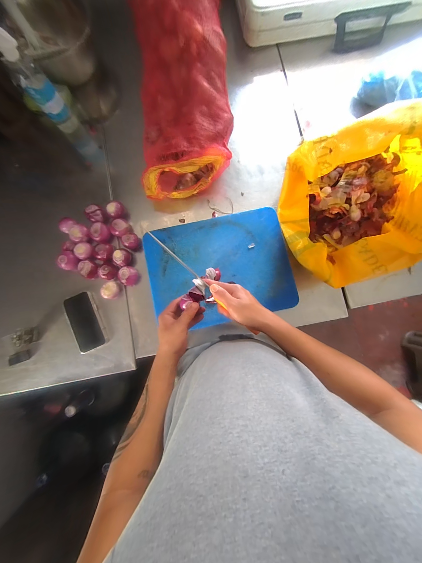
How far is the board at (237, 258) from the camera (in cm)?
55.7
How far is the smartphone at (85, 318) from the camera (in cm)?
56.2
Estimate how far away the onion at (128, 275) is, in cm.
56.6
